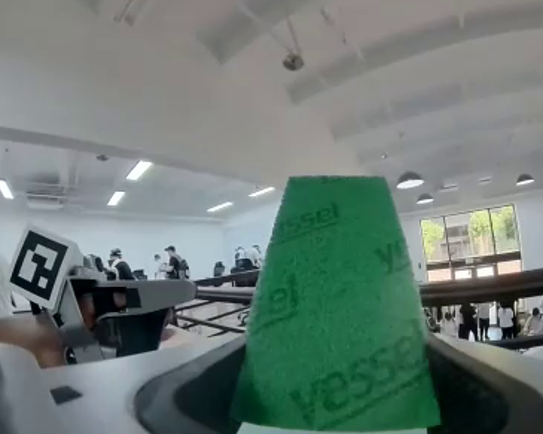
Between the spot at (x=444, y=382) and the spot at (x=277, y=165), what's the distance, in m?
3.44 meters.
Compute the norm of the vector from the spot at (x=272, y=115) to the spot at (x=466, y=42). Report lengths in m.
3.06 meters.
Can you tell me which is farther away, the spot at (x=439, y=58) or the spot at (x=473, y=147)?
The spot at (x=473, y=147).
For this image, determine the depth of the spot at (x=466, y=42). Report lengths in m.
1.88 meters.
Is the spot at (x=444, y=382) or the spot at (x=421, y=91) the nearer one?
The spot at (x=444, y=382).
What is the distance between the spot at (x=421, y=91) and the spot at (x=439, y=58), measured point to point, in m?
0.74 meters.
